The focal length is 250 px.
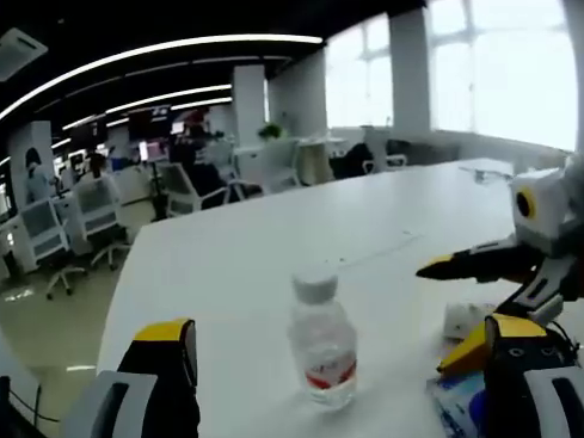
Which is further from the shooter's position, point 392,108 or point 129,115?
point 392,108

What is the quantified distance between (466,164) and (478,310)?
1.47 meters

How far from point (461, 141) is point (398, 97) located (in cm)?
106.6

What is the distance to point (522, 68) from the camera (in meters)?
1.20

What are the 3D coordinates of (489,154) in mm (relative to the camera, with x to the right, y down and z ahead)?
(1840, -619, 1812)

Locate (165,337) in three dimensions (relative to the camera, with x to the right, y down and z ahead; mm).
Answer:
(-54, 48, 87)

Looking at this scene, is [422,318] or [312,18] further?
[312,18]

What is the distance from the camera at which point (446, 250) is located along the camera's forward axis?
1.574 ft

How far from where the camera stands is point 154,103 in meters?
4.72

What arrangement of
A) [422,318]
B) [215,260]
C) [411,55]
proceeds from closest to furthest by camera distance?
[422,318]
[215,260]
[411,55]

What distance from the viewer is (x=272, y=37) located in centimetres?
329.5

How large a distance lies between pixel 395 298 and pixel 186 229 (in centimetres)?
65.2

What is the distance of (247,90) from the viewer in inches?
194.67

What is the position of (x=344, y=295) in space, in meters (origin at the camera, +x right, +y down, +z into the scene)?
(0.086, 0.129, 0.406)

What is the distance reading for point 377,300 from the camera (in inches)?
15.04

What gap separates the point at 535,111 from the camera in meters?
1.24

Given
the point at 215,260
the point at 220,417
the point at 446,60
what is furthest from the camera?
the point at 446,60

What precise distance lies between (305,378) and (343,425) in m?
0.08

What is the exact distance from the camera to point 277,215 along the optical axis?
31.54 inches

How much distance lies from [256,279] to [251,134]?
5179mm

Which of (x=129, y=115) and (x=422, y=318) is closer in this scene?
(x=422, y=318)

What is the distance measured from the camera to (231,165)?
2898mm

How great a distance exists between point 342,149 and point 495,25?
2.37 m
